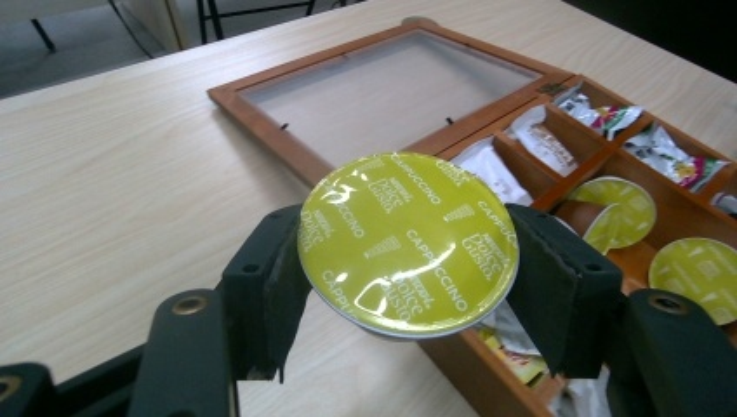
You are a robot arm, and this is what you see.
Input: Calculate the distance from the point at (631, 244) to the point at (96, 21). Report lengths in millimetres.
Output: 1936
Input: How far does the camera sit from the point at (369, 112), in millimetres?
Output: 342
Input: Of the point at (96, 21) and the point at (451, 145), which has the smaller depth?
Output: point at (451, 145)
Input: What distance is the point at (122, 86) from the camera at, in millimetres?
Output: 333
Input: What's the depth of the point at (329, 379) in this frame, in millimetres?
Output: 204
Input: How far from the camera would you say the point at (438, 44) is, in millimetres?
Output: 413
